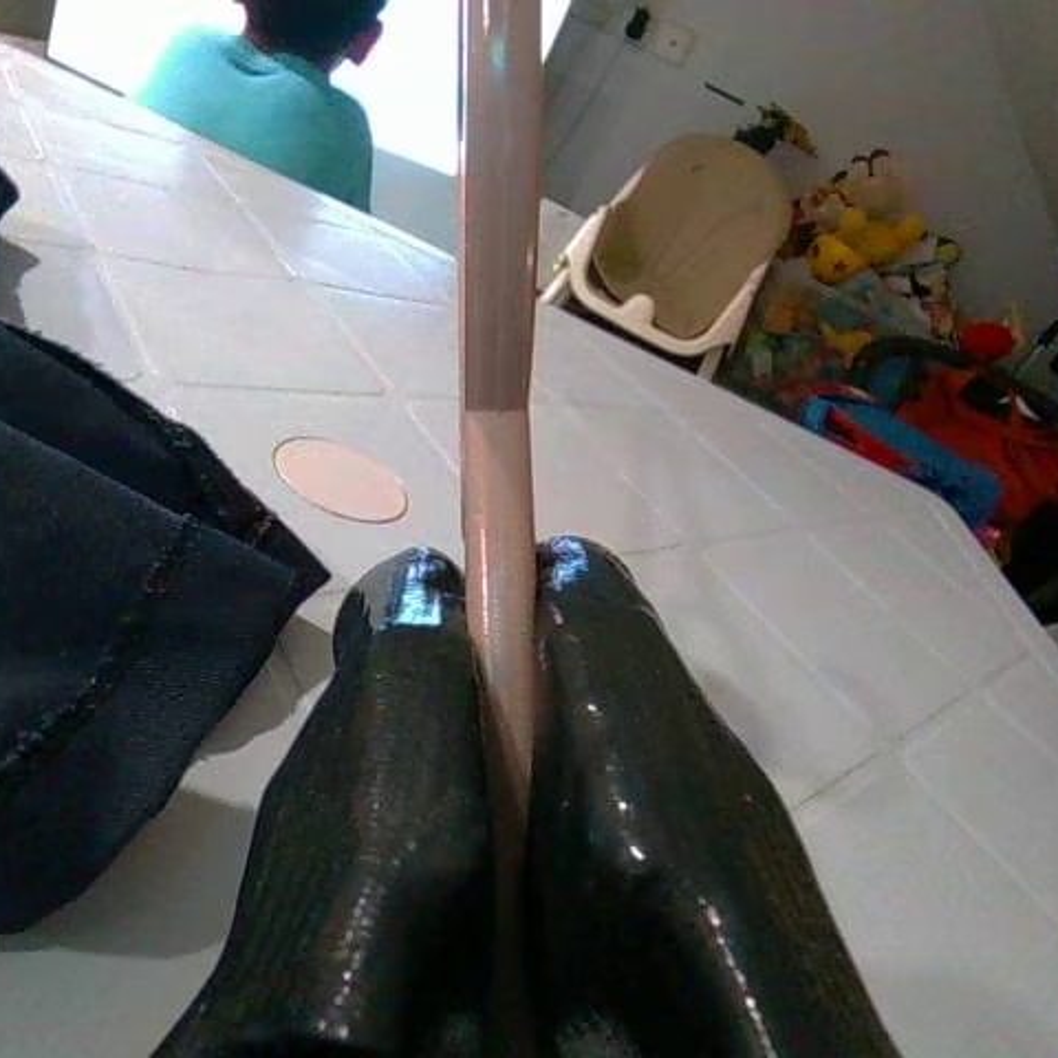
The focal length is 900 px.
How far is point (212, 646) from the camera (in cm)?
16.8
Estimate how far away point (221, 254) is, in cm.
44.3
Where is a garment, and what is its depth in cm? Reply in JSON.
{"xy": [272, 109], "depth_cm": 93.2}
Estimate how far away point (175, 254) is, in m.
0.415
